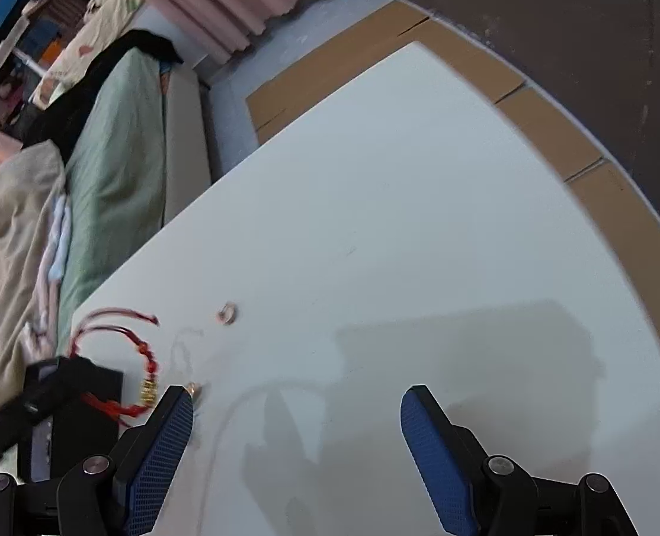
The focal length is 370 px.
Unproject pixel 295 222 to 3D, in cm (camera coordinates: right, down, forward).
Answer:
(-2.0, -2.6, 21.3)

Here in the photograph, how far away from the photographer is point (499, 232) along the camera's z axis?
146 millimetres

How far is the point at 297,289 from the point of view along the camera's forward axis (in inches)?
7.67

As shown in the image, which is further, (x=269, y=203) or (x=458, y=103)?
(x=269, y=203)

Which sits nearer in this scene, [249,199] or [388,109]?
[388,109]

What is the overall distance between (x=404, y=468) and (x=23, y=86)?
280.7 centimetres

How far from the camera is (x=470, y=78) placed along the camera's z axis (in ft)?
2.458

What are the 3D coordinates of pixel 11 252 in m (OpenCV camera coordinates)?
(-0.558, -0.042, 0.463)

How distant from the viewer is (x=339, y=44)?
3.544 ft

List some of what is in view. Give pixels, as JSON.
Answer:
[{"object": "bracelet", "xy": [122, 353]}, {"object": "small silver ring", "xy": [227, 313]}]

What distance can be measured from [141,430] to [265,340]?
0.371 feet

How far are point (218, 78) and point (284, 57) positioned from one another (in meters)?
0.411

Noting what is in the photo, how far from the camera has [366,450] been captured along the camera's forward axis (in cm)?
14.2

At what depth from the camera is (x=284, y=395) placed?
0.174 metres

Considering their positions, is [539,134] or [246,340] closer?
[246,340]

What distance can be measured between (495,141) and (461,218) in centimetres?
4.7

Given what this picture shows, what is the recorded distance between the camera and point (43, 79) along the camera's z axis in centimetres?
116.6

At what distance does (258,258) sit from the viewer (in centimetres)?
21.9
